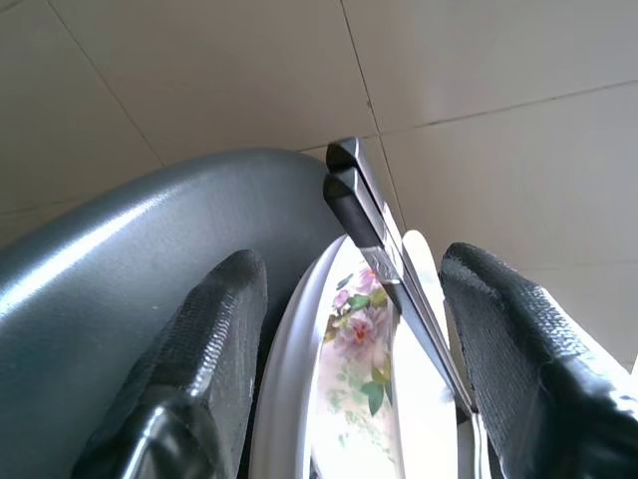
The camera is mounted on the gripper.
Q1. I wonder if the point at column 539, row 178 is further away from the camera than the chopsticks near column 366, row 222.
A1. yes

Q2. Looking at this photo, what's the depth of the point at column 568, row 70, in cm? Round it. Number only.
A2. 30

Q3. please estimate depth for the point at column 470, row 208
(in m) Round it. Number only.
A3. 0.41

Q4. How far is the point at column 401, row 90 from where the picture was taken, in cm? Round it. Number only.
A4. 34

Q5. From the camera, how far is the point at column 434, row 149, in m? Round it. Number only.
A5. 0.37

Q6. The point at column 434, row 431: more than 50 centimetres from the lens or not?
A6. no

